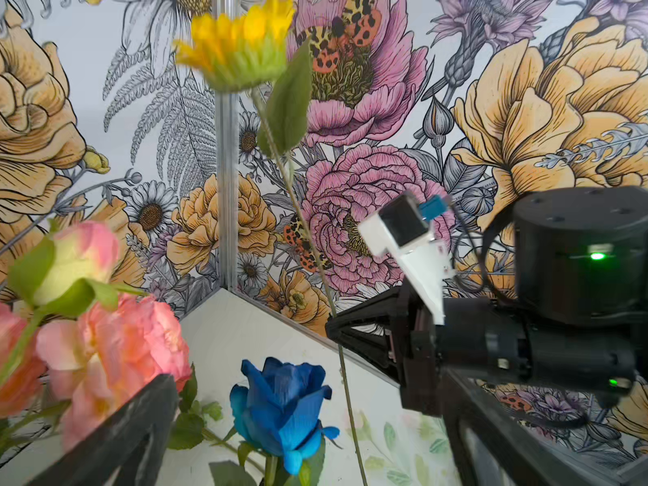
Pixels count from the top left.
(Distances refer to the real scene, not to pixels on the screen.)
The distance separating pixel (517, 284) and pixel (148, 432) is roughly 220 millimeters.
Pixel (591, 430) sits 605 millimeters from the camera.
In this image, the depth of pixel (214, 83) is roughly 151 millimeters.
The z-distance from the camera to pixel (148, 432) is 79 millimeters.
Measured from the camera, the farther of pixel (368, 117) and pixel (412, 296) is pixel (368, 117).
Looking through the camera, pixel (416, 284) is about 202 millimeters away.
